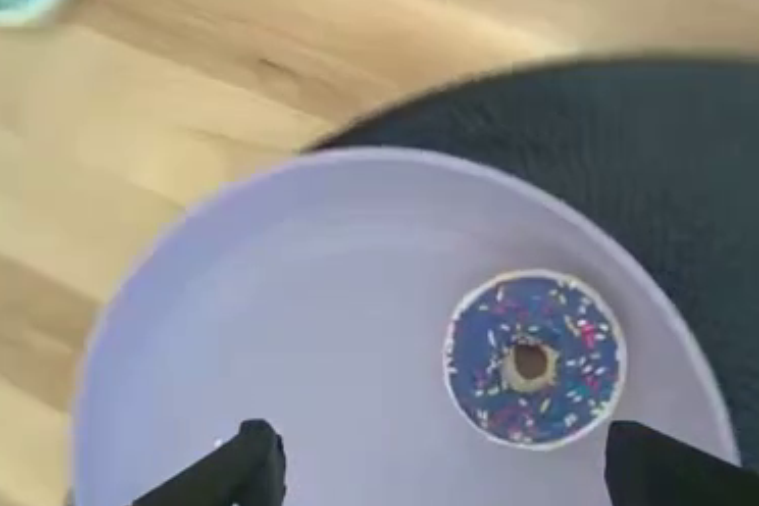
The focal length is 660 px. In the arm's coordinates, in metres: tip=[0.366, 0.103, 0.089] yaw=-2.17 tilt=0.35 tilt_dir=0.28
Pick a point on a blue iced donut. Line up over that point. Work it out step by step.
Blue iced donut: at (533, 339)
Where the gripper would land: (492, 364)
Error right in the picture ≈ 0.011 m
Error up in the picture ≈ 0.007 m
Picture right, in the arm's axes = (cos(yaw), sin(yaw)) = (cos(-2.17), sin(-2.17)) = (-0.564, -0.826)
Picture up, in the arm's axes = (-sin(yaw), cos(yaw)) = (0.826, -0.564)
Move = error right × picture right + error up × picture up = 0.011 × (-0.564, -0.826) + 0.007 × (0.826, -0.564) = (0.000, -0.013) m
Target = tip + move = (0.366, 0.103) + (0.000, -0.013) = (0.366, 0.090) m
Length of the move = √(0.000² + (-0.013)²) = 0.013 m
Lined up before moving (within 0.02 m)? 0.013 < 0.02, so yes
